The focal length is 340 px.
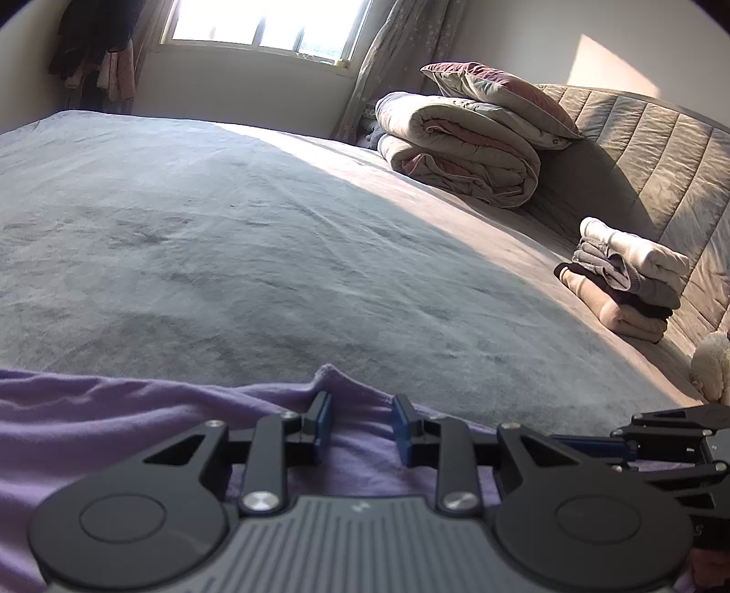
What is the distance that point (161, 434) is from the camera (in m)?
0.101

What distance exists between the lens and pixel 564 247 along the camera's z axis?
751mm

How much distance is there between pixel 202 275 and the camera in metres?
0.217

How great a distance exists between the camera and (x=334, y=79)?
191.4cm

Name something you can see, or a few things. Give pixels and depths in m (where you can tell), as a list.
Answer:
- bed (227, 227): 0.292 m
- garment (114, 424): 0.095 m
- window (259, 23)
- headboard (639, 151)
- rolled quilt (461, 146): 0.891 m
- pillow (497, 95): 0.833 m

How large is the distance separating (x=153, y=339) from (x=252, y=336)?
5.5 centimetres

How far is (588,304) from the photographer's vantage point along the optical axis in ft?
1.488

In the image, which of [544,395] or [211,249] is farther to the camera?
[211,249]

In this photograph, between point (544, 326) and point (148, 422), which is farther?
point (544, 326)

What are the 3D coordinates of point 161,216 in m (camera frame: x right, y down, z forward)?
(-0.190, -0.100, 0.276)

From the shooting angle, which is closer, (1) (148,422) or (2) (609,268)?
(1) (148,422)

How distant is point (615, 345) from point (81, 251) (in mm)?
581

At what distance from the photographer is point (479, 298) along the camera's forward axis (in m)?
0.331

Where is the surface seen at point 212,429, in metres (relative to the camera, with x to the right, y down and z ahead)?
(-0.042, 0.031, 0.087)

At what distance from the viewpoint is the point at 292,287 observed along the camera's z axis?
0.780 feet

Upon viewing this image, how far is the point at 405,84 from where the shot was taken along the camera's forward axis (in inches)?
76.61

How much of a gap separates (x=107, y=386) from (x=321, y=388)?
0.093 metres

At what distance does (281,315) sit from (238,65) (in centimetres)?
239.2
